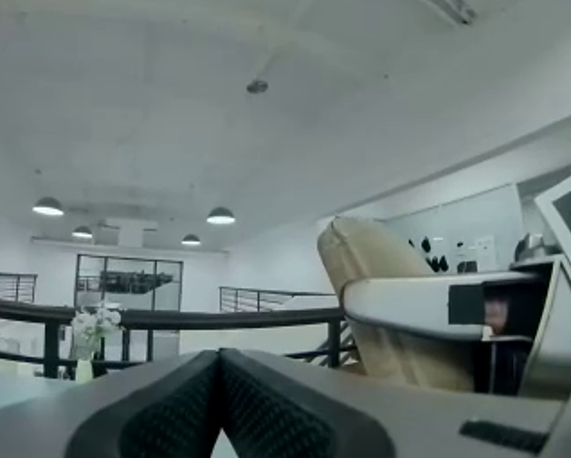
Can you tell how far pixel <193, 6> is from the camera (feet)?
6.0 feet
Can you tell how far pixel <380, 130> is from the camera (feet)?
10.2 feet
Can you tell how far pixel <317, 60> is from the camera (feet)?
8.7 feet
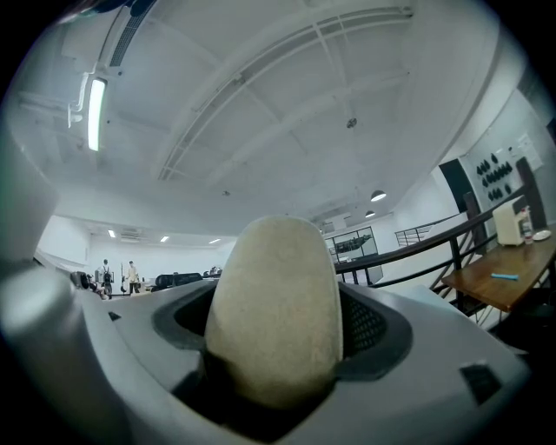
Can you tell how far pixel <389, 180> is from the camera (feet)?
12.4 feet
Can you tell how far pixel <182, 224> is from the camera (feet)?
9.8 feet
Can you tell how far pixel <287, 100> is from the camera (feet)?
5.6 feet
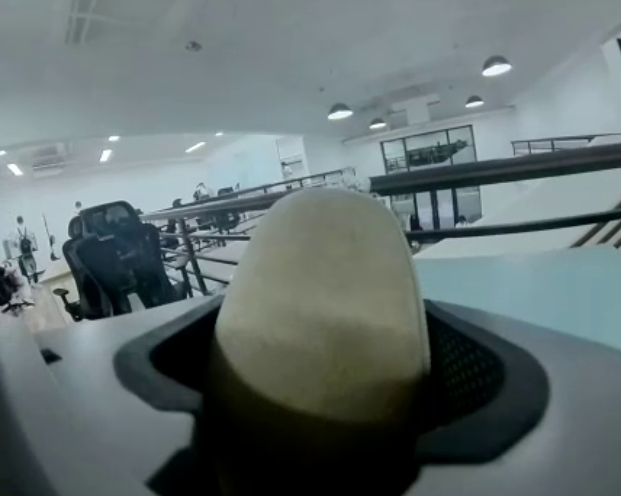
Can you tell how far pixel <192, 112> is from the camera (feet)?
9.1 feet
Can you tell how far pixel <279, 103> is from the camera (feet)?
12.5 feet
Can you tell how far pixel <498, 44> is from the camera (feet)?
6.5 feet
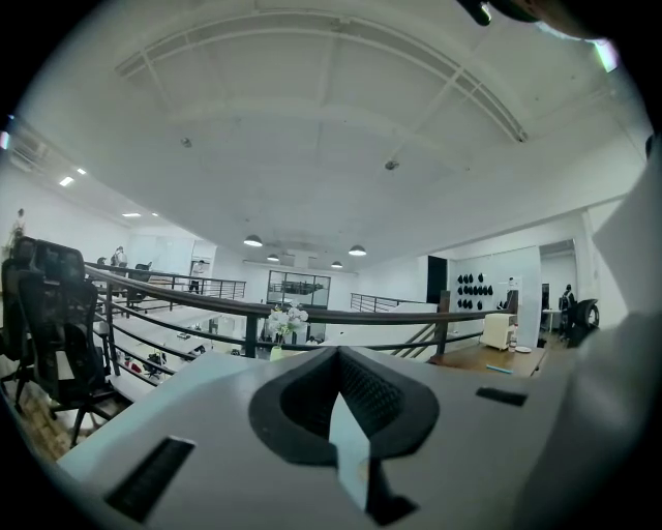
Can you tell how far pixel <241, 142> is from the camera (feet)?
6.6 feet
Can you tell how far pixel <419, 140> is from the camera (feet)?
5.9 feet
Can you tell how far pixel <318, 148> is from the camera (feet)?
7.3 feet
